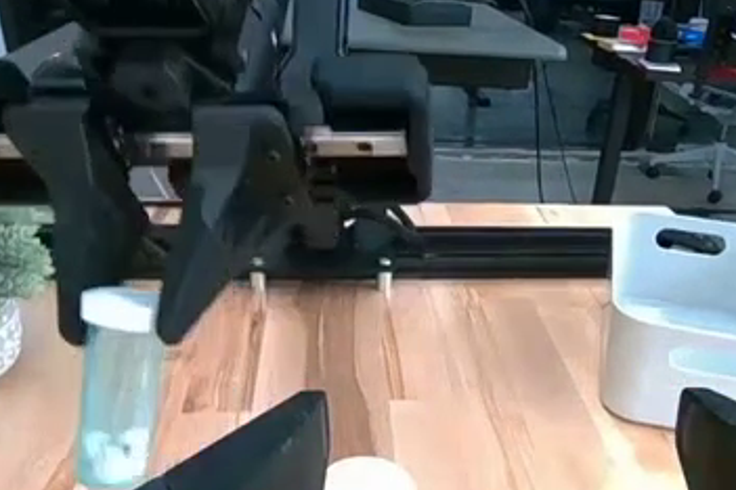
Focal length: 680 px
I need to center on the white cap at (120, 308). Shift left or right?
left
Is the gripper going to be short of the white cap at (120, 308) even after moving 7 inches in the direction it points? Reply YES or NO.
NO
